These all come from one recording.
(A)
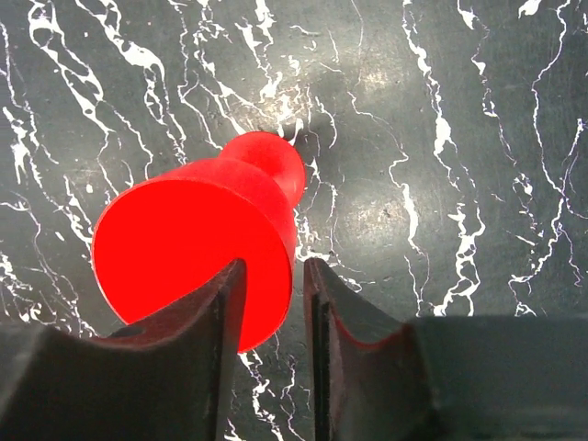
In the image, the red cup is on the left.
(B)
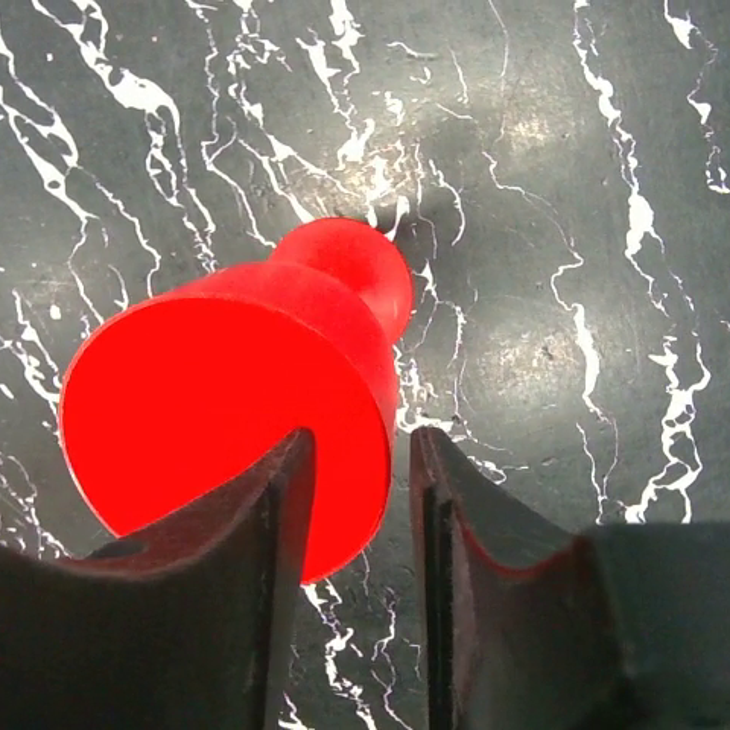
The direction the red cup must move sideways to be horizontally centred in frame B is right.
